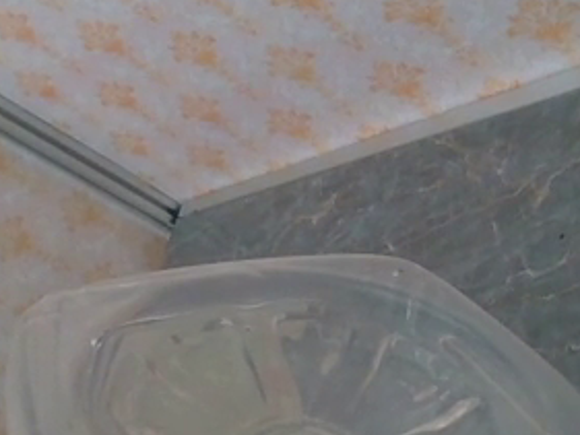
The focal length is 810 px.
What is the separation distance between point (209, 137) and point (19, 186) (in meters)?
0.239

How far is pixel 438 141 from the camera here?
0.681 metres

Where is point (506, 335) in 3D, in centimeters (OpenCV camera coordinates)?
(13.6, 7.4, 50.8)

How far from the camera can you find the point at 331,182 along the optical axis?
0.771 metres

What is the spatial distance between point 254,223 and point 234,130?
3.92 inches

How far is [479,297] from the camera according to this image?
56.4cm

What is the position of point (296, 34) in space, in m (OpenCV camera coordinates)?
(0.005, -0.155, 0.689)

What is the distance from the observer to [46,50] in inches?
31.84

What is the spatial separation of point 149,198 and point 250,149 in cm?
20.2

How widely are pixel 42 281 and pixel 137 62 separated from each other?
29.8cm

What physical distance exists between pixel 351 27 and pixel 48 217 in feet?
1.530

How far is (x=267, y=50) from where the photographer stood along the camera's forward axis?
71.8 cm

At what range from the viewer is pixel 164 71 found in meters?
0.789

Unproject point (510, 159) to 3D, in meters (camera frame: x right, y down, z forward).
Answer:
(0.165, -0.043, 0.608)

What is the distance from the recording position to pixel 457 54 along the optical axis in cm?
65.9

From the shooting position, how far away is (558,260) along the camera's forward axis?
20.94 inches

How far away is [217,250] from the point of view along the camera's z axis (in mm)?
870

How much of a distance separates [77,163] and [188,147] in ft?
0.499
